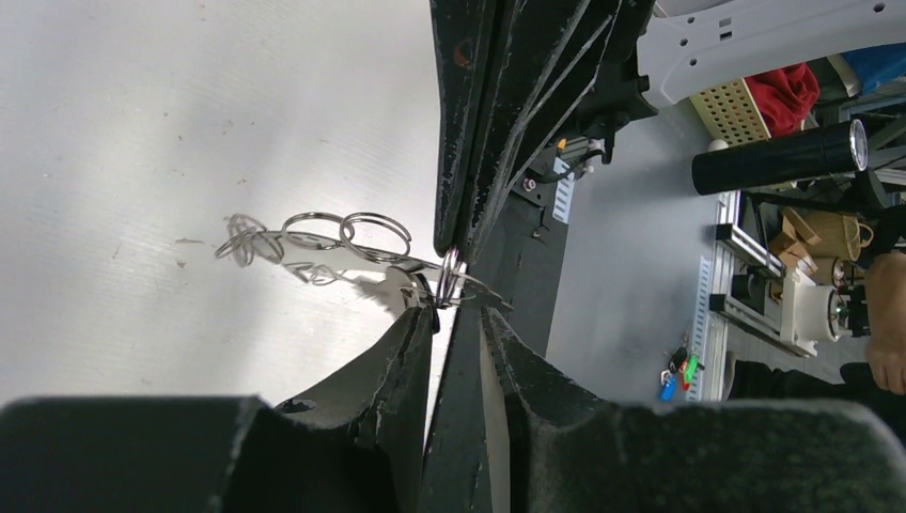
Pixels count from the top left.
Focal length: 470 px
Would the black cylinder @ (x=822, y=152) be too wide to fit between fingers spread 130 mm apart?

No

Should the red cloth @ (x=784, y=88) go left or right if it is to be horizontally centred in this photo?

left

